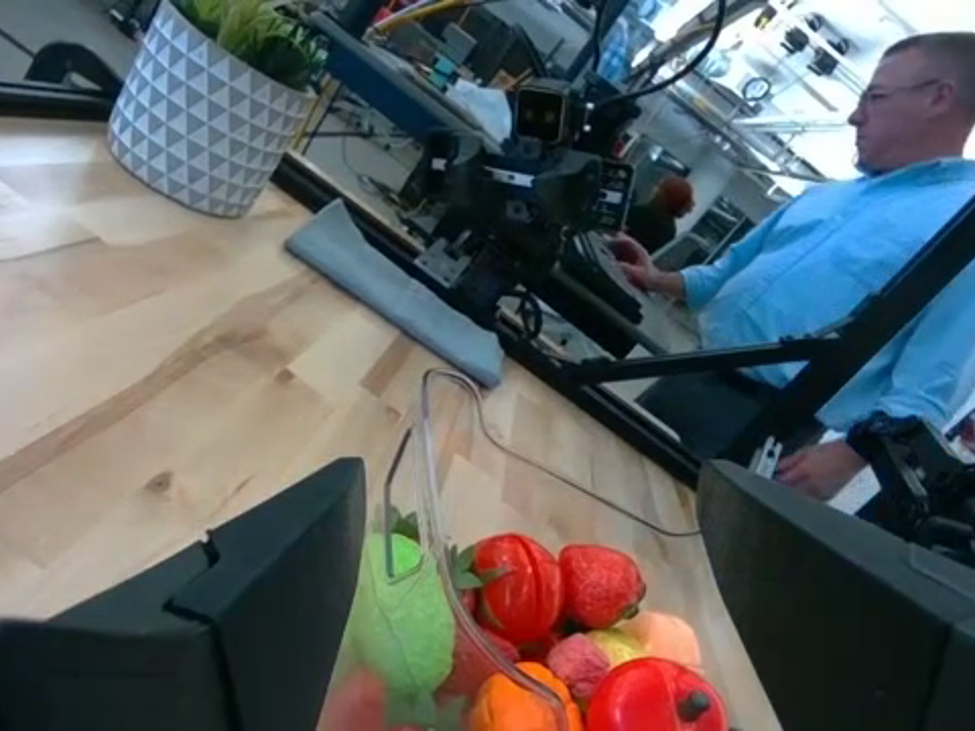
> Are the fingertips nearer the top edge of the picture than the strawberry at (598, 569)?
Yes.
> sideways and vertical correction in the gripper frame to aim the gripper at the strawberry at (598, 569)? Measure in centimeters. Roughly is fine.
5 cm to the right, 14 cm down.
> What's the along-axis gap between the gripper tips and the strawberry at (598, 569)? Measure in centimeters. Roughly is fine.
17 cm.
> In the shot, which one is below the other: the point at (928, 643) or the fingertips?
The point at (928, 643).
